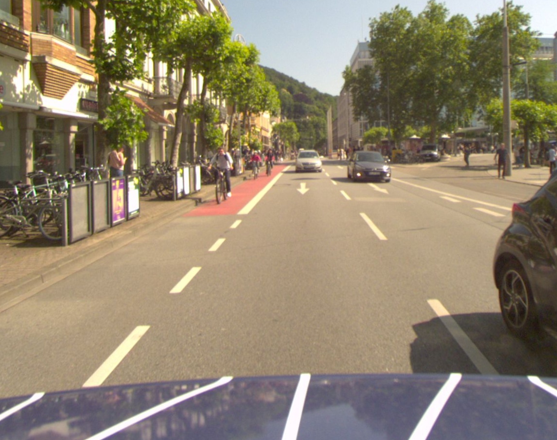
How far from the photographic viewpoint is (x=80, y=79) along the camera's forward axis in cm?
1575

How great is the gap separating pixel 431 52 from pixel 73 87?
3655 cm

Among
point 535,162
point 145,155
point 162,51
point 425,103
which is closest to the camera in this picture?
point 162,51

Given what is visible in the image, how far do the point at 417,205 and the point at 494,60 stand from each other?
143 ft

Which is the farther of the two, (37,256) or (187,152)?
(187,152)

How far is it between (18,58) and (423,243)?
12.2 m

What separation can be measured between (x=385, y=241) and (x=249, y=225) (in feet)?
10.3

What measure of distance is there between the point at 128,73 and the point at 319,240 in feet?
21.6

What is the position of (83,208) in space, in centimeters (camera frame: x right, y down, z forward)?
(-328, -23, 786)

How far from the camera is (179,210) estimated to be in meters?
12.5

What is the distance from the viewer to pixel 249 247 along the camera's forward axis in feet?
25.8

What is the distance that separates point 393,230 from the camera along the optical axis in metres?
9.53

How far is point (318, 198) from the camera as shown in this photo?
48.7 feet

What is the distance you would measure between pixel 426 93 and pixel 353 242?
37794mm

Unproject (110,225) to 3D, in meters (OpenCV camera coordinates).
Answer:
(-3.18, 0.06, 8.88)

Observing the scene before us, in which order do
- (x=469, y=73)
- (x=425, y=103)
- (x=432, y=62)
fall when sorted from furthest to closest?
(x=425, y=103) > (x=469, y=73) > (x=432, y=62)

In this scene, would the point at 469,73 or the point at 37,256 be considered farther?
the point at 469,73

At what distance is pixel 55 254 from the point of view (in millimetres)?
7577

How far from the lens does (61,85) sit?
47.9 feet

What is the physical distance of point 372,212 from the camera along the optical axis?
12.4 meters

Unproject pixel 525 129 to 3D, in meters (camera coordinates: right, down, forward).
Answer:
(18.78, -6.80, 31.80)

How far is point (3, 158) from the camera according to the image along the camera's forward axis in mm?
13673

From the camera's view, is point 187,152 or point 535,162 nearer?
point 187,152
